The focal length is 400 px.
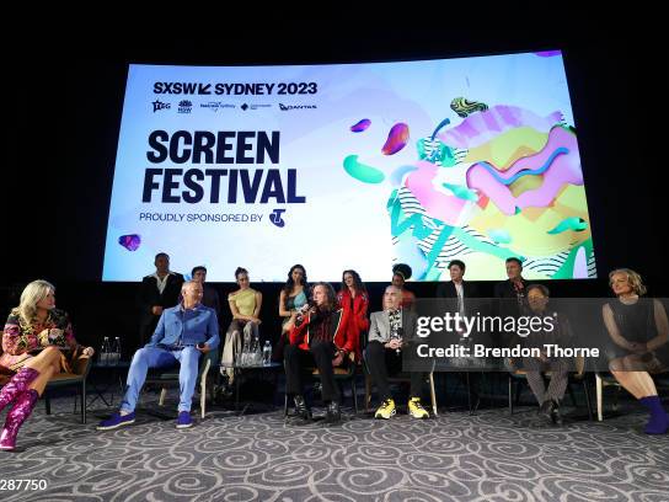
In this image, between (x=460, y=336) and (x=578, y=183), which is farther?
(x=578, y=183)

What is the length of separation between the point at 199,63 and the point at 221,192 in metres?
2.06

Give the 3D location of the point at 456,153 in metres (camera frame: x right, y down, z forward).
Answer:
(1.54, -1.23, 4.96)

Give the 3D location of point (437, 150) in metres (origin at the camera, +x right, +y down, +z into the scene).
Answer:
(1.30, -1.27, 5.01)

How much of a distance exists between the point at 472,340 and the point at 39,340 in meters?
3.50

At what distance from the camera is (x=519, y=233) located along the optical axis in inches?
185

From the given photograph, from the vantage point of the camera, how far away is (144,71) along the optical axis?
5.43m

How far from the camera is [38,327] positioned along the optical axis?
2807 mm

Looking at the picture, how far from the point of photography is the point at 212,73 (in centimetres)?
541

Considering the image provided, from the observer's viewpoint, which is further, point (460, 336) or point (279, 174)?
point (279, 174)

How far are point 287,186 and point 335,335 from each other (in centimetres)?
232

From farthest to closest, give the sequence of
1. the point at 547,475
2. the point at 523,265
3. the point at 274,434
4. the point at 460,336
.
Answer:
1. the point at 523,265
2. the point at 460,336
3. the point at 274,434
4. the point at 547,475

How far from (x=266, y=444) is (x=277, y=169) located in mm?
3464

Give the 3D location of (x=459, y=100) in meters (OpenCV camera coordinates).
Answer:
(1.62, -1.95, 5.11)

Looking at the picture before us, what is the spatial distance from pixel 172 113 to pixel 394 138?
295 cm

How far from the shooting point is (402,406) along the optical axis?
373cm

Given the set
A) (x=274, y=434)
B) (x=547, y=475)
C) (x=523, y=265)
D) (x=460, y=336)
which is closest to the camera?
(x=547, y=475)

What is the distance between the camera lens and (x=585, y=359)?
3297 millimetres

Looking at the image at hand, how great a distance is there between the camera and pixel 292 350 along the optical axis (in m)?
3.30

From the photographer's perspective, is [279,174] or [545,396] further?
[279,174]

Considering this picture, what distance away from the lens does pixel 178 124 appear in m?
5.21

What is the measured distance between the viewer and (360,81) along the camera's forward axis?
5.32 meters

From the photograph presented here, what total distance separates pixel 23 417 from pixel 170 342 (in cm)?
106
